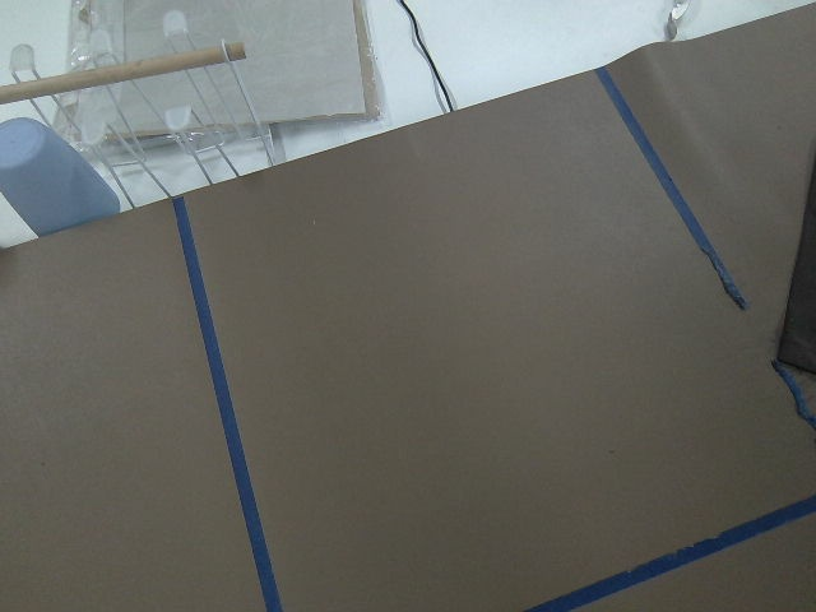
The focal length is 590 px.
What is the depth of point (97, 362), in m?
0.464
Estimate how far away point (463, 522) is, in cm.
41.6
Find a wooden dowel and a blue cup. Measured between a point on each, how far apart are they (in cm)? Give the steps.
Wooden dowel: at (114, 73), depth ≈ 47.6 cm
Blue cup: at (50, 177), depth ≈ 48.5 cm
Difference across the image ≈ 10.0 cm
Depth difference = 48.5 - 47.6 = 0.9 cm
Total distance = √(difference across the image² + depth difference²) = √(10.0² + 0.9²) = 10.0 cm
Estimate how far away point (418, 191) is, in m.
0.511
